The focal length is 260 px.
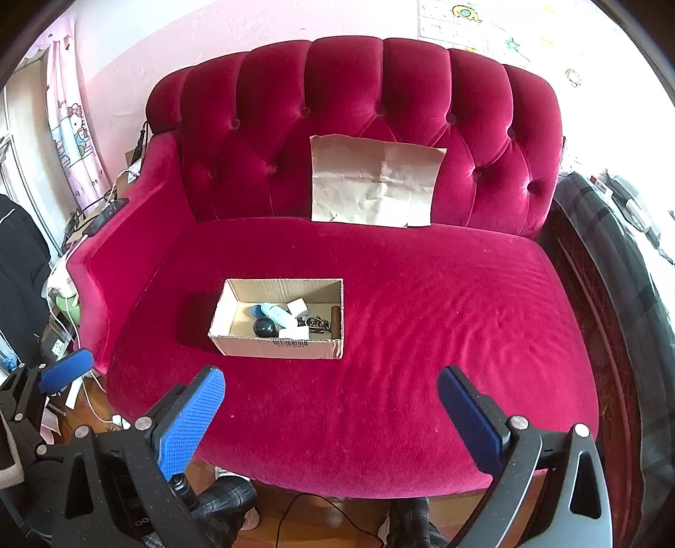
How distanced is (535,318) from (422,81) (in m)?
0.604

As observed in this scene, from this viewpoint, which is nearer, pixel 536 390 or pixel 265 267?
pixel 536 390

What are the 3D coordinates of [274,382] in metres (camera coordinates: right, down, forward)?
(-0.097, 0.142, 0.396)

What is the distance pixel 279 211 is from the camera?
0.682 meters

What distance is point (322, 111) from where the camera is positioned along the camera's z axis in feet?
1.689

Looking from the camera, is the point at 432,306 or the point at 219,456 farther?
the point at 432,306

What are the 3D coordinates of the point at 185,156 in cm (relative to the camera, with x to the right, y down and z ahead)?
(-43.3, -40.4, 58.7)

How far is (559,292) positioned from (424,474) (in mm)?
548

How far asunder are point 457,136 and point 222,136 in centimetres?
60.6

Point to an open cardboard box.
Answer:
[274,348]

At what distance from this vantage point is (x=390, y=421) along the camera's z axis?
0.358 meters

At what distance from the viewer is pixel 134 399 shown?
1.181 ft

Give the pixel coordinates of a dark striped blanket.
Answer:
[608,270]

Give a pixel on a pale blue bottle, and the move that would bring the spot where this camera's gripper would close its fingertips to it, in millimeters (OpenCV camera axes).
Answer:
(279, 315), offset (-93, -2, 300)

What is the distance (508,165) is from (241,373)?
30.90 inches

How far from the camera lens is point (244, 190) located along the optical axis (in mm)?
650

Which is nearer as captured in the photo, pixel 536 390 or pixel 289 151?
pixel 536 390

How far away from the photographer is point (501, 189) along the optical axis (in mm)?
554

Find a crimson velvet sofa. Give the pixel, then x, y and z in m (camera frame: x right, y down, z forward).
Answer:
(443,304), at (0.214, 0.018, 0.479)

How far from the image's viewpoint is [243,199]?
0.668m

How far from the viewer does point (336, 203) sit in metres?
0.633

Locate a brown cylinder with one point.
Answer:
[336,321]
